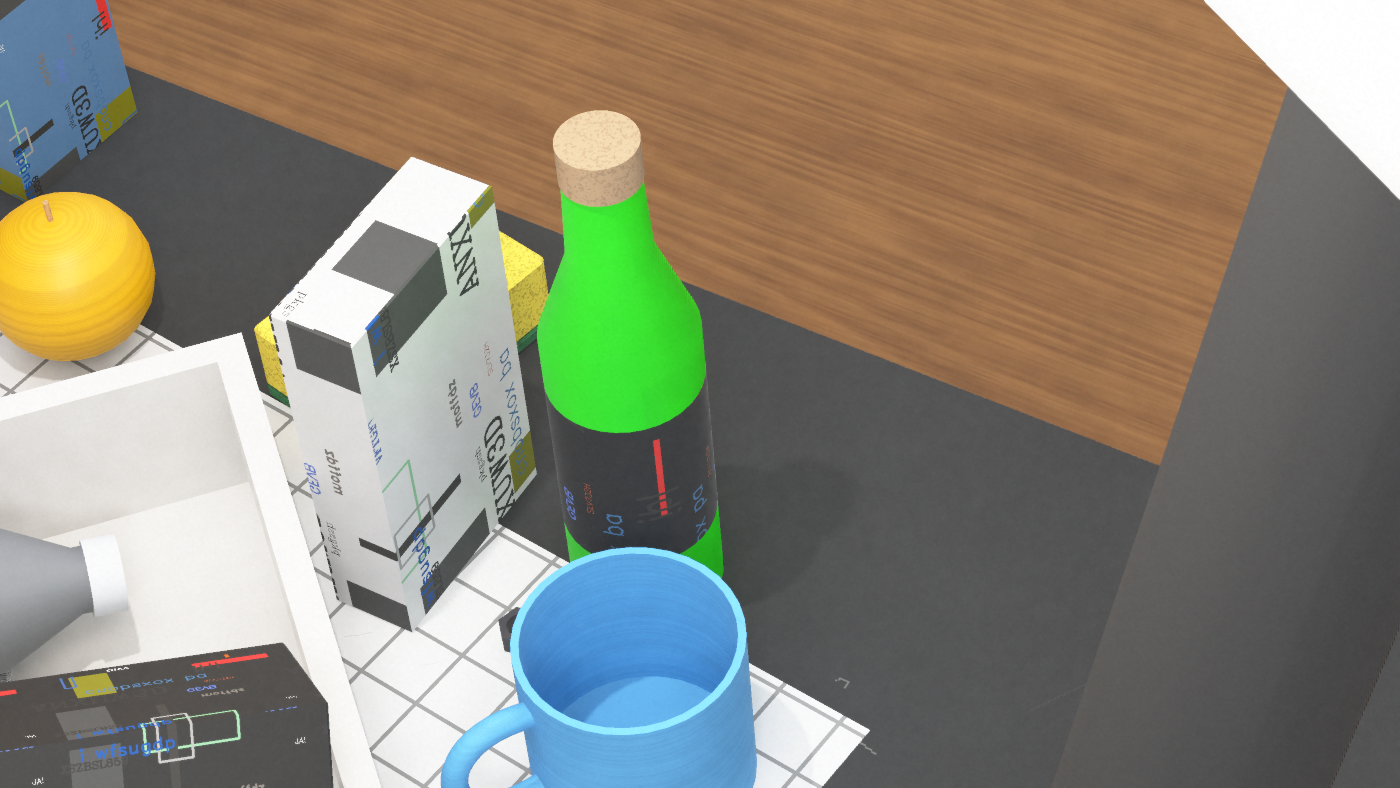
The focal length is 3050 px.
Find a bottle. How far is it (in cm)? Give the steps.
Position in the image: (624, 362)
Endpoints: (540, 355), (702, 340)
Span in pixels = √((702 − 540)² + (355 − 340)²) = 163 px
Real span ≈ 5.8 cm
Distance from the camera = focal length × real span ÷ span in pixels = 3050 × 5.8 ÷ 163 = 108.5 cm
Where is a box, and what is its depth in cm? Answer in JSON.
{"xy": [407, 391], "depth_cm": 111.9}
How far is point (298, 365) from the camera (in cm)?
109.8
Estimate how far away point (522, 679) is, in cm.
107.5
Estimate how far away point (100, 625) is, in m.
1.200
